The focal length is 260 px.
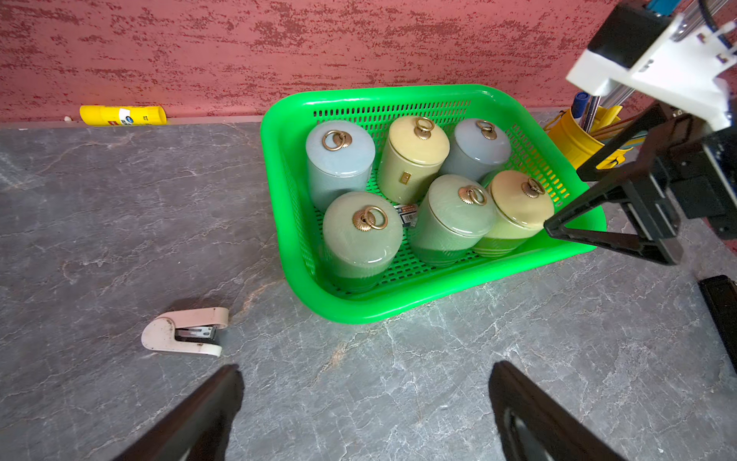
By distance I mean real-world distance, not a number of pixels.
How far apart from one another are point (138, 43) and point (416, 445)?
1.783 feet

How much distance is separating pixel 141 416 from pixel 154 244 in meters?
0.162

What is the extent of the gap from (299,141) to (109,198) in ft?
0.786

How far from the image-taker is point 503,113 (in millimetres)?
396

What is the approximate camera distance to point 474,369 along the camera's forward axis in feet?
0.965

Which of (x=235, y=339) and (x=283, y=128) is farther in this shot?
(x=283, y=128)

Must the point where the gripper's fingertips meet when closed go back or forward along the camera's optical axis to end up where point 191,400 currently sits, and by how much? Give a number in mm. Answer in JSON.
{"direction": "back", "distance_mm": 21}

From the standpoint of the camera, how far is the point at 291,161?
1.078 ft

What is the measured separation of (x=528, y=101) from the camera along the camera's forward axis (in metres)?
0.597

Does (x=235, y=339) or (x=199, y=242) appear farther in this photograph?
(x=199, y=242)

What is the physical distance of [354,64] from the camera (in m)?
0.423

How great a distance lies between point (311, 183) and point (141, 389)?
0.248m

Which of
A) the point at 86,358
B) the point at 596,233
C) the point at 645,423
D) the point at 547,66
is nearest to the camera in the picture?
the point at 596,233

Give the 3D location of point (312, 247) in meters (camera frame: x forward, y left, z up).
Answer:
(0.317, 0.064, -0.022)

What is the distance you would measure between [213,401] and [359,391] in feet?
0.717

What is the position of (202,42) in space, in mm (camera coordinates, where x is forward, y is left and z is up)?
(346, 218, 234)

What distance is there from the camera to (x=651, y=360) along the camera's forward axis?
33.7 cm

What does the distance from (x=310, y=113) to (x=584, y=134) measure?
1.213ft

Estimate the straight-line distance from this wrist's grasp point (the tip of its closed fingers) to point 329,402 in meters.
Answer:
0.198

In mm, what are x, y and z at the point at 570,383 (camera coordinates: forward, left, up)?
(305, -242, -170)

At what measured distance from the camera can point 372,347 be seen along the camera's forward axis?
28.7 cm

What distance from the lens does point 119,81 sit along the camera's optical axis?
1.178ft

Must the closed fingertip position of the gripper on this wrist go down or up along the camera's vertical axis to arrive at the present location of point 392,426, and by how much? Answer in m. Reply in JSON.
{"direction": "down", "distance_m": 0.132}

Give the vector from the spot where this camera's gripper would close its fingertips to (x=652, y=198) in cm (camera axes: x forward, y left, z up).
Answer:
(6.2, -17.5, 6.8)

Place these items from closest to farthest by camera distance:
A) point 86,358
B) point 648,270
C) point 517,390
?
point 517,390, point 86,358, point 648,270

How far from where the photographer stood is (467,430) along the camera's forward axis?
265mm
